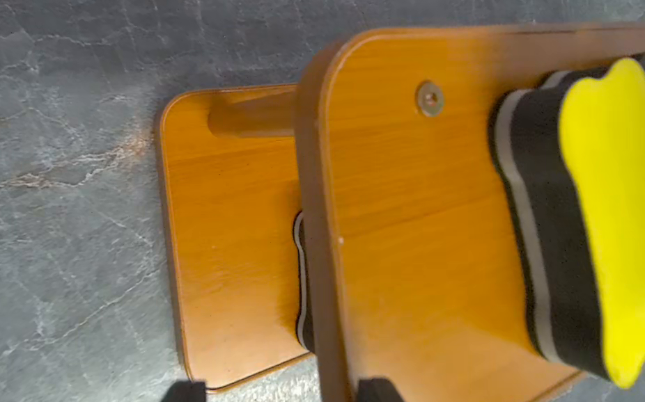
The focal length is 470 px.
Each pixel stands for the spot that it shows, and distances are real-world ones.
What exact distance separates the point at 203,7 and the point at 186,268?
119 mm

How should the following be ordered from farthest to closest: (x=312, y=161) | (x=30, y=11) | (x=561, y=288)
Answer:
(x=30, y=11)
(x=561, y=288)
(x=312, y=161)

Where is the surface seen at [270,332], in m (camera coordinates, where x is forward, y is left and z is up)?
(0.247, 0.028, -0.061)

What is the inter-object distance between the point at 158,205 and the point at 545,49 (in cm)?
16.7

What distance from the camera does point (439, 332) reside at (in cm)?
11.6

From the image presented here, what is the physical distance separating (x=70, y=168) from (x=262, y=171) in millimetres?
90

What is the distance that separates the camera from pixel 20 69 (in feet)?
0.585

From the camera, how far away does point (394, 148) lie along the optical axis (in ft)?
0.342

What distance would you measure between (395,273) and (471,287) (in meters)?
0.024

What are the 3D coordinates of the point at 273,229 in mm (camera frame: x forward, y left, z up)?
(242, 26, -12)

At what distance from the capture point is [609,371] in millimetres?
121

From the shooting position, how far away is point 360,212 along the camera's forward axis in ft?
0.330

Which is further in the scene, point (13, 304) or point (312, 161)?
point (13, 304)

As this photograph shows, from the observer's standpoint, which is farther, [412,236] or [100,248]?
[100,248]

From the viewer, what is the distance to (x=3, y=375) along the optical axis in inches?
7.41

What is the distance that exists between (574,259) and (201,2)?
186mm

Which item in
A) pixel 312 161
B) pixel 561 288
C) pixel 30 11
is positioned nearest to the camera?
pixel 312 161

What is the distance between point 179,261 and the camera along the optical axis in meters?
0.217

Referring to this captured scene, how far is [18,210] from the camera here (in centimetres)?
18.4

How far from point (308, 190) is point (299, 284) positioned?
0.523 feet

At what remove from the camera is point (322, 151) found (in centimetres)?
9.5

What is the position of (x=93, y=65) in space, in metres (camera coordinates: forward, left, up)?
(0.193, 0.102, 0.056)

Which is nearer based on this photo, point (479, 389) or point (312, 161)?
point (312, 161)
